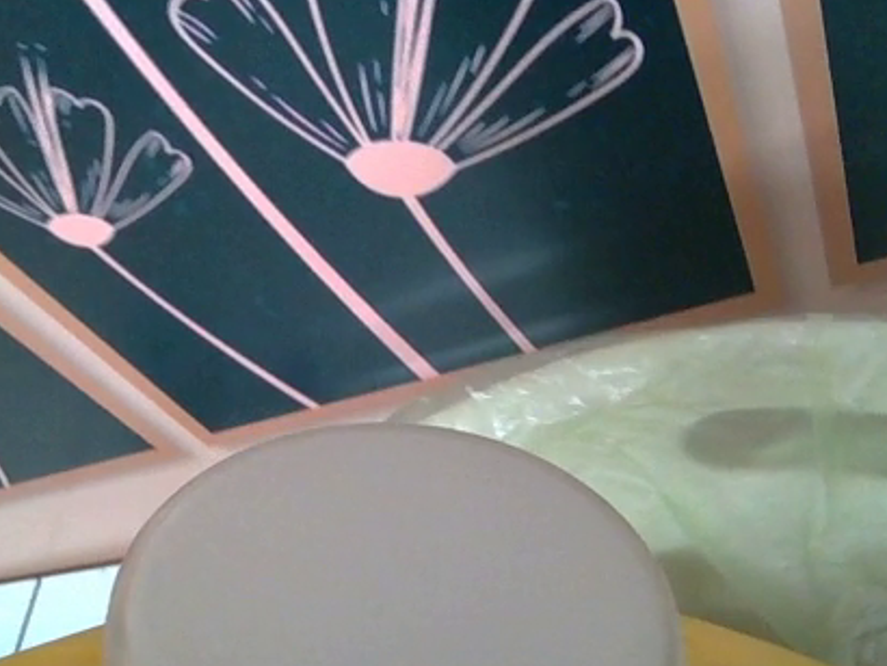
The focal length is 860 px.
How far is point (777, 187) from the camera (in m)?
0.342
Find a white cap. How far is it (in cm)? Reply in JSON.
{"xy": [384, 630], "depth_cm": 5.9}
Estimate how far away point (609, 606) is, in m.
0.062
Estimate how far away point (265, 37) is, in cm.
30.5
